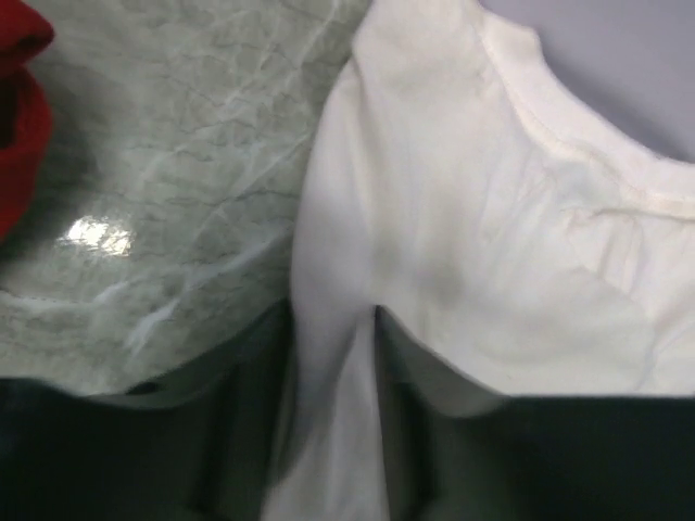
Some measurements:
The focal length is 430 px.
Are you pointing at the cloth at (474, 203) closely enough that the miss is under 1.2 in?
No.

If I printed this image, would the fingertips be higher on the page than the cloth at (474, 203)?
No.

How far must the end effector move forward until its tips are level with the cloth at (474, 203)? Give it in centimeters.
4.3 cm.

